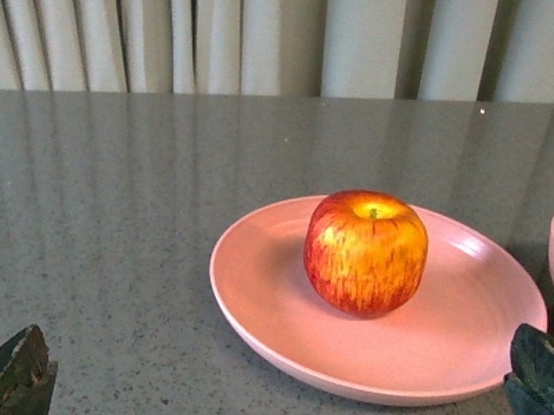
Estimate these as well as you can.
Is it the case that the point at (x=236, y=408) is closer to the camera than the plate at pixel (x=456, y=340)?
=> yes
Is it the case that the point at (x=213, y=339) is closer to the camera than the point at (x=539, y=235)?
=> yes
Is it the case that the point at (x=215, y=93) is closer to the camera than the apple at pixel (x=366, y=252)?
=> no
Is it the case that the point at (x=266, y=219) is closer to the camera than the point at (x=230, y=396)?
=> no
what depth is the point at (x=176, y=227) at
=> ~0.428 m
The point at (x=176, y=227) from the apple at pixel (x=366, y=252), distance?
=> ~0.176 m
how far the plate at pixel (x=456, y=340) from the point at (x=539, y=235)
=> ~0.176 m
